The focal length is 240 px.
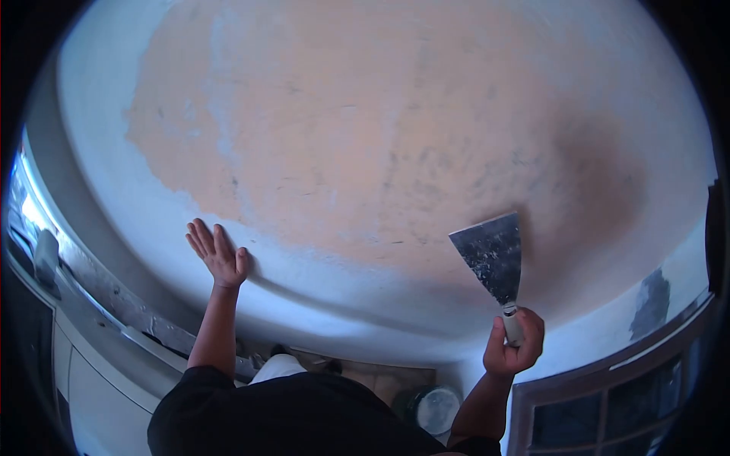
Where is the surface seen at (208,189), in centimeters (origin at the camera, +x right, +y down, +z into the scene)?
(-21.0, -6.4, 25.5)

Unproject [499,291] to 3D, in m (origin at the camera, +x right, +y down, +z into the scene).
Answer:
(0.153, 0.062, 0.232)

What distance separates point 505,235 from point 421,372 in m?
1.454

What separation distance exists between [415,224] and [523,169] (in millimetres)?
142

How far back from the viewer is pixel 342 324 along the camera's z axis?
653 mm

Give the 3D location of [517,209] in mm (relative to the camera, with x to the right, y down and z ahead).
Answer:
(178, -33, 232)

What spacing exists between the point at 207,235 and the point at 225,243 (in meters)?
0.036

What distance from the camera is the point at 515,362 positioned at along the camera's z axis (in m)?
0.228

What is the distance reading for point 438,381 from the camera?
4.122ft

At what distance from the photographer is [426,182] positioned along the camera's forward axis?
0.226 metres

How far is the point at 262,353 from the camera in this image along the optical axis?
1.292m

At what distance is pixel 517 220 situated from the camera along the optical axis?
0.617 ft

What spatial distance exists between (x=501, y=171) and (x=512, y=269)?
0.338 ft

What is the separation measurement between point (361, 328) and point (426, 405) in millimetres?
682

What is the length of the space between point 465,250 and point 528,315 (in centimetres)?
12.3

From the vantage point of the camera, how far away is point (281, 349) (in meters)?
1.177

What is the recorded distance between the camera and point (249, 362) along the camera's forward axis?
4.220ft

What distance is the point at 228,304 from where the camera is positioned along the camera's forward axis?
376 mm
